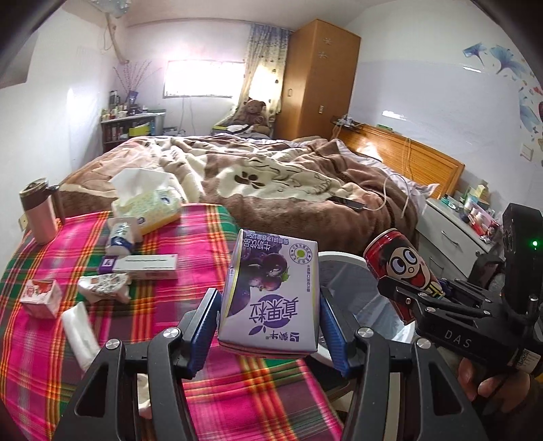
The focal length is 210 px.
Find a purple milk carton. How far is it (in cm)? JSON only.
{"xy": [272, 292], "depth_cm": 10.6}
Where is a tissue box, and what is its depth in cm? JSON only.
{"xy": [149, 200], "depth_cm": 35.4}
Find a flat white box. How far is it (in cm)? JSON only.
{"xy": [146, 266], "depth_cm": 26.5}
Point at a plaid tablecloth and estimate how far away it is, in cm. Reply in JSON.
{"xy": [190, 258], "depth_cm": 32.7}
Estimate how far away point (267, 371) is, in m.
0.198
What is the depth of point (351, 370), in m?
0.064
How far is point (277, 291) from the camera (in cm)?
10.6
